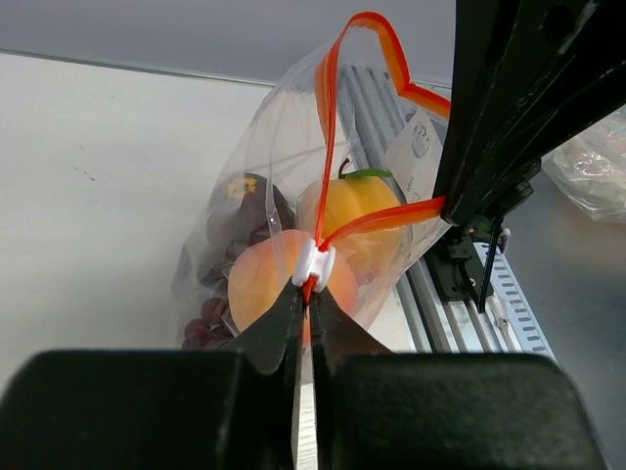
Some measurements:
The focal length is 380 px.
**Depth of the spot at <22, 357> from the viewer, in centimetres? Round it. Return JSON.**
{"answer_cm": 27}

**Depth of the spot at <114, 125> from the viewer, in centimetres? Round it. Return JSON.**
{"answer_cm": 41}

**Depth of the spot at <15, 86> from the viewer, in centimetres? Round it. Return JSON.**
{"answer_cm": 40}

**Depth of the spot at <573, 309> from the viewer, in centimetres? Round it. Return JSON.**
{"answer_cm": 46}

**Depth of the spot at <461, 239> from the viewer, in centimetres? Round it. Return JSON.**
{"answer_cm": 45}

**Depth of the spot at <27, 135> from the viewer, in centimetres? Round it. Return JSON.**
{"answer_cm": 37}

